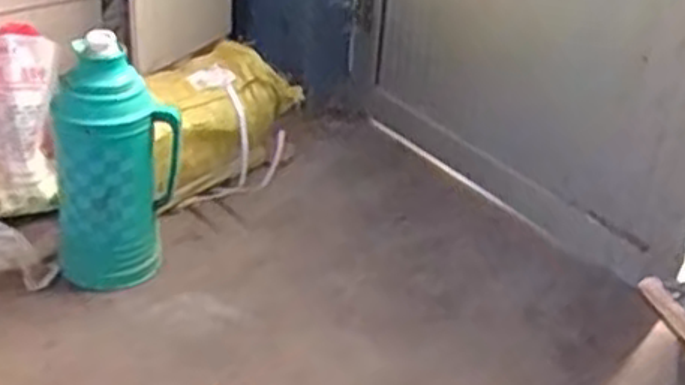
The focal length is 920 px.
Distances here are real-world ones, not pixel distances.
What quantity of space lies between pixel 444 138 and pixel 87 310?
0.719 m

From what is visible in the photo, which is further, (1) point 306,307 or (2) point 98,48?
(1) point 306,307

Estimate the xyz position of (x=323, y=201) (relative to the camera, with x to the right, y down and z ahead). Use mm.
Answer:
(-34, 15, 1590)

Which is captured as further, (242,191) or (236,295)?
(242,191)

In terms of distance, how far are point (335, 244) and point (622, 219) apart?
1.492ft

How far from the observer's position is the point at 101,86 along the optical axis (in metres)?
1.179

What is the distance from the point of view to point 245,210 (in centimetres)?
153.2

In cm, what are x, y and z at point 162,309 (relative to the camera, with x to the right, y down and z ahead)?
(-25.8, 16.8, 132.3)

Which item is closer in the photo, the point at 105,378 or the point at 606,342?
the point at 105,378

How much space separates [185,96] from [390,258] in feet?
1.383

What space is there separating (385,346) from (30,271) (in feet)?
1.718

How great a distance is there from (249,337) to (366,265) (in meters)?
0.263

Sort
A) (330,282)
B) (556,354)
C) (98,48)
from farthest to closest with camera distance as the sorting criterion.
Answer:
1. (330,282)
2. (556,354)
3. (98,48)

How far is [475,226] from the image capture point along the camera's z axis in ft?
5.051

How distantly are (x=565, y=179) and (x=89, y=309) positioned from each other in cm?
78.9

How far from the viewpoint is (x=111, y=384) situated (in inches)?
46.92

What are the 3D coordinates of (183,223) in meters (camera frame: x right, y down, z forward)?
(-0.253, 0.050, 1.464)

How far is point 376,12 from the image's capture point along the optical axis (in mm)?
1788

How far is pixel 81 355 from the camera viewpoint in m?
1.225

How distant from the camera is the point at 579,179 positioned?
4.996 feet

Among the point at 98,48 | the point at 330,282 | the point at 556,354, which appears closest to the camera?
the point at 98,48

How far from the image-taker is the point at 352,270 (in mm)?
1462

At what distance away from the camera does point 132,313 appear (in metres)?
1.305
